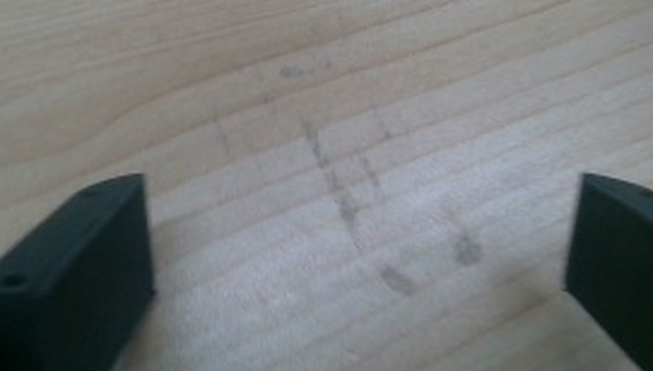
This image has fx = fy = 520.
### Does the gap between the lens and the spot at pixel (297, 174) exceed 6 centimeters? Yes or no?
Yes

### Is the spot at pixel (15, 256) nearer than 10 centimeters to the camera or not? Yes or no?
Yes

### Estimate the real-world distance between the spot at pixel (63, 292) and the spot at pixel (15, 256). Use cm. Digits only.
0.9

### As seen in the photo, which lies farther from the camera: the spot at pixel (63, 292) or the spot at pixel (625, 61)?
spot at pixel (625, 61)

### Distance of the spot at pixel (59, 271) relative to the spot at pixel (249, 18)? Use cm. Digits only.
8.9

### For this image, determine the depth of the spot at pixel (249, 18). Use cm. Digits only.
13.2

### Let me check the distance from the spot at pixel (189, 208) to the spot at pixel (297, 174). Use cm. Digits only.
2.5

